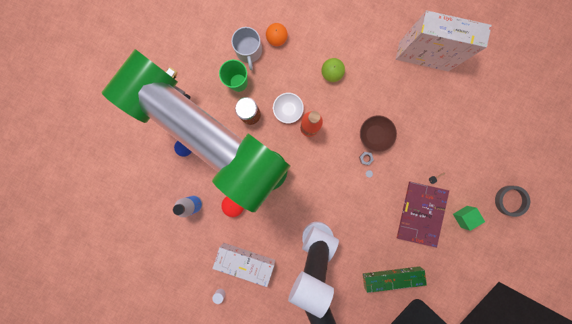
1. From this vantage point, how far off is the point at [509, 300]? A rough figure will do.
Approx. 36 in.
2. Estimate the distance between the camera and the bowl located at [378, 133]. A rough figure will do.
Approx. 44 in.
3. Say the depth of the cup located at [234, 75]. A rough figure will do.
Approx. 44 in.
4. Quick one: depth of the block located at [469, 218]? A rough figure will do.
Approx. 41 in.
